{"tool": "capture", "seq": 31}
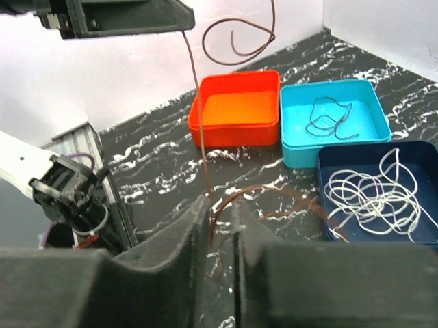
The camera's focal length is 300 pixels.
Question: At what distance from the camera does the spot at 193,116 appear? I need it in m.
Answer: 0.645m

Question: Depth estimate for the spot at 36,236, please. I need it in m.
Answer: 0.572m

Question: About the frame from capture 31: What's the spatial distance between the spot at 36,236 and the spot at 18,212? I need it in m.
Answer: 0.091m

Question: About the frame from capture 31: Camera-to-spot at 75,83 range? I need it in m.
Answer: 0.697m

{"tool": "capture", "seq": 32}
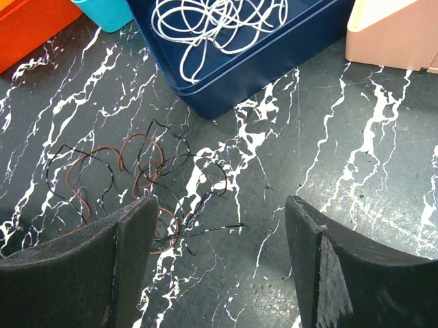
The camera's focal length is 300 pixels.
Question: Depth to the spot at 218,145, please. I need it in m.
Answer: 0.294m

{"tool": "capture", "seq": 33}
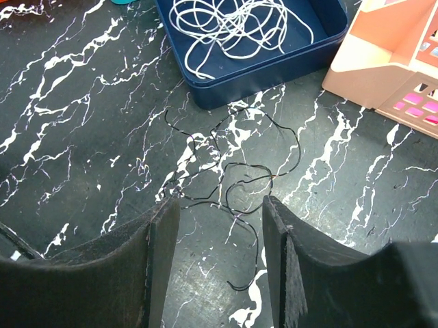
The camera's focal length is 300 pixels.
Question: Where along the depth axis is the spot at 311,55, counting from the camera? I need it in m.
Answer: 0.315m

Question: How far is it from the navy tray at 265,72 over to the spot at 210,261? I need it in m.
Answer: 0.212m

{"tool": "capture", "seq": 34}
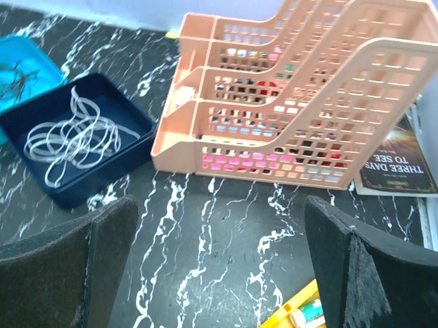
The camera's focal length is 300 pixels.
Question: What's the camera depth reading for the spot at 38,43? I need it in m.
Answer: 0.668m

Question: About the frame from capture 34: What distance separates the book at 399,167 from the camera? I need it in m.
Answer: 0.505m

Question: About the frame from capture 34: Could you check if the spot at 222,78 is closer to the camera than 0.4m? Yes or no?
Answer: no

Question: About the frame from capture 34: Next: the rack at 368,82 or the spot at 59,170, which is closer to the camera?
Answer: the rack at 368,82

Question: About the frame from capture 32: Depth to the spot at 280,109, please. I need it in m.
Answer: 0.280m

